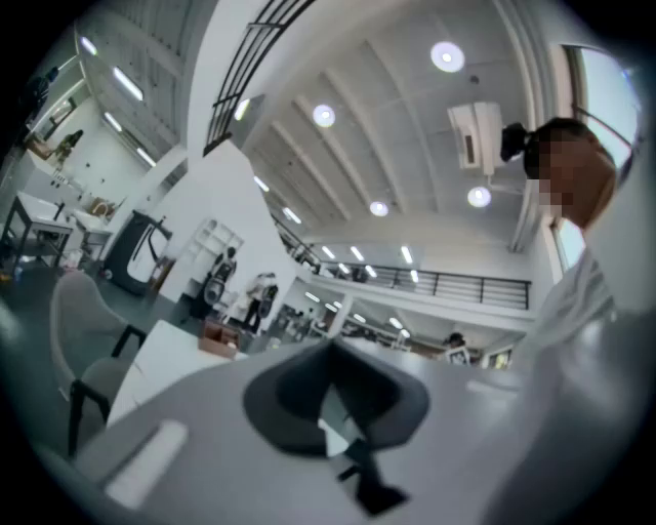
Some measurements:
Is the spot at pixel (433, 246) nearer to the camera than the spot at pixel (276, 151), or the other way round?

spot at pixel (433, 246)

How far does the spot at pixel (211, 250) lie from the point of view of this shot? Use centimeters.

290

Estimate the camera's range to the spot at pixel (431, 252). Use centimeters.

437

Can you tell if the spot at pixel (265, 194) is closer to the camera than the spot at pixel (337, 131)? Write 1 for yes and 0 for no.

0

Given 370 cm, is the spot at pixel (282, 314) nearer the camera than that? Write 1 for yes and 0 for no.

0

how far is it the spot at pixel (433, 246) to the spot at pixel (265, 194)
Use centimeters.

819

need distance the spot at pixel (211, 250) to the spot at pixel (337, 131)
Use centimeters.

514

